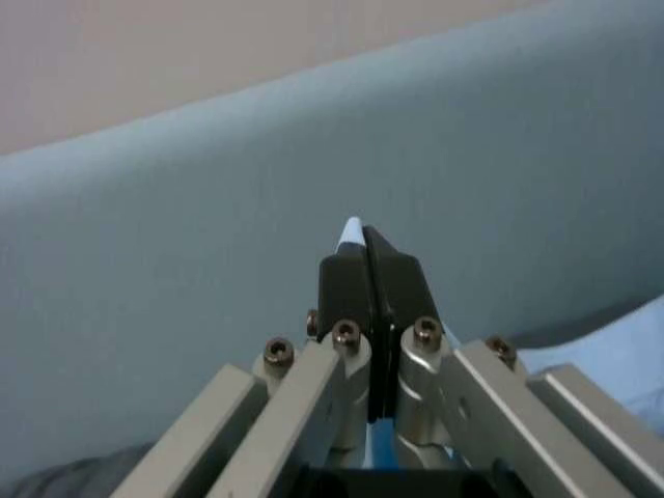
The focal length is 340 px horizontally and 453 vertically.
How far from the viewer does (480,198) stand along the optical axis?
488mm

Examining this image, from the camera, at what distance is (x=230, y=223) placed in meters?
0.47

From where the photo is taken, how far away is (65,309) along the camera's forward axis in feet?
1.59

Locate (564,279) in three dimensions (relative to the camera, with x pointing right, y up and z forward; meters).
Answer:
(0.386, -0.034, 0.543)

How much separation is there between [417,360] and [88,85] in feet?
1.79

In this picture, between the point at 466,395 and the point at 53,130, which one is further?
the point at 53,130

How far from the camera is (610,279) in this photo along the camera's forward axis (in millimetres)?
552

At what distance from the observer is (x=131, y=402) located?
53.9cm

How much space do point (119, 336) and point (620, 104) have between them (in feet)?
2.53

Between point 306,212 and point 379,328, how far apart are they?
38.0cm

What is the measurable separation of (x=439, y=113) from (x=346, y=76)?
0.13m

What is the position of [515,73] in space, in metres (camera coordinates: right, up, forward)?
(0.251, 0.180, 0.448)

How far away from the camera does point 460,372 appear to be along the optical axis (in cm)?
7.8

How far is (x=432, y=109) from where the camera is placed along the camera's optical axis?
17.76 inches

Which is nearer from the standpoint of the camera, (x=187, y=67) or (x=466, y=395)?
(x=466, y=395)

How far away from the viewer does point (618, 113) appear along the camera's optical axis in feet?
1.55

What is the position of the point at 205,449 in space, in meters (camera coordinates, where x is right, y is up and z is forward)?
(-0.023, -0.028, 0.062)

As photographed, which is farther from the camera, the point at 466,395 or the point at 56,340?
the point at 56,340

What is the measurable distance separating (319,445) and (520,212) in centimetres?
52.2

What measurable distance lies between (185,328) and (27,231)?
0.23m

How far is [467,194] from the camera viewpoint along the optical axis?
0.48 m
